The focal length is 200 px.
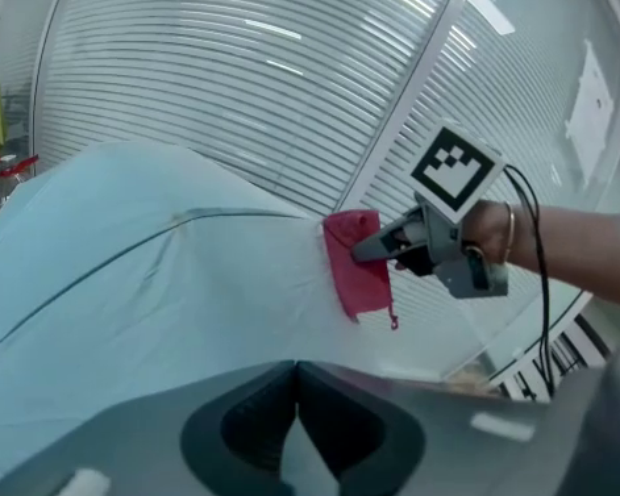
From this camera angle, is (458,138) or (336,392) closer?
(336,392)

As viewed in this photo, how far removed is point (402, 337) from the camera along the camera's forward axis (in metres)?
0.75

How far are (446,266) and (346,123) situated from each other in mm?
375

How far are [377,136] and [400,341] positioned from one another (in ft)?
2.51

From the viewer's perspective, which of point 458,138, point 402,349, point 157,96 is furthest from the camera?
point 402,349

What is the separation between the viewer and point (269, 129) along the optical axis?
0.40m

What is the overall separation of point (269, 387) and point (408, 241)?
191 mm

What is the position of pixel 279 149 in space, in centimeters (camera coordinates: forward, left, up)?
(42.5, 6.5, 22.5)

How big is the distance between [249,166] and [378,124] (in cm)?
31.0

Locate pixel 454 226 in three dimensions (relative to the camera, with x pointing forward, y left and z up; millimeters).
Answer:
(152, -123, 19)

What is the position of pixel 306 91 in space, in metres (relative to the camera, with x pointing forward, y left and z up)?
(0.369, 0.002, 0.336)

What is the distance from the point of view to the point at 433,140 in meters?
0.14

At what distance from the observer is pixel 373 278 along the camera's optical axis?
255 mm

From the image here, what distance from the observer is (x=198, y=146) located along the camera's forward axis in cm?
40.4

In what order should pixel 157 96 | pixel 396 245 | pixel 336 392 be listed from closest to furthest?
pixel 336 392 → pixel 396 245 → pixel 157 96

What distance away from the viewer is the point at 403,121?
1.302 ft

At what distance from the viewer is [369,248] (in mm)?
236

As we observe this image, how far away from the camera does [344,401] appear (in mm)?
64

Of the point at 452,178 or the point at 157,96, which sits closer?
the point at 452,178

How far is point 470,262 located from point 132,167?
0.38m

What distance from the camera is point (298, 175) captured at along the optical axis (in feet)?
1.49

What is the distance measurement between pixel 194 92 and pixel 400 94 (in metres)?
0.46

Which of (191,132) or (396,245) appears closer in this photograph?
(396,245)
